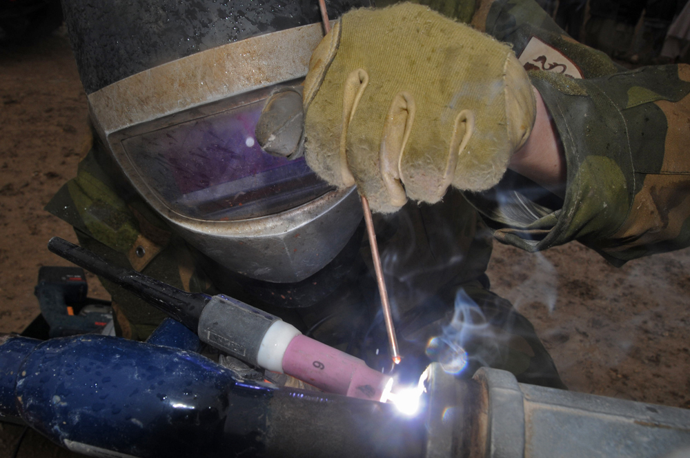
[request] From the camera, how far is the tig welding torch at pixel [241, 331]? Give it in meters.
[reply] 0.229 meters
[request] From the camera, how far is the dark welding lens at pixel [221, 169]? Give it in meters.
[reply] 0.308 meters
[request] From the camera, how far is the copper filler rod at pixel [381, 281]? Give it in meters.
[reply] 0.213 meters
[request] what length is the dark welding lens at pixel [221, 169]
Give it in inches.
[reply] 5.1 inches
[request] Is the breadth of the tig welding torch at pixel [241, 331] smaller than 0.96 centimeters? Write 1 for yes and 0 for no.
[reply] 0
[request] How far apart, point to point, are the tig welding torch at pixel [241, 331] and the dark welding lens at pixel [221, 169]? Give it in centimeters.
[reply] 11.8 centimeters
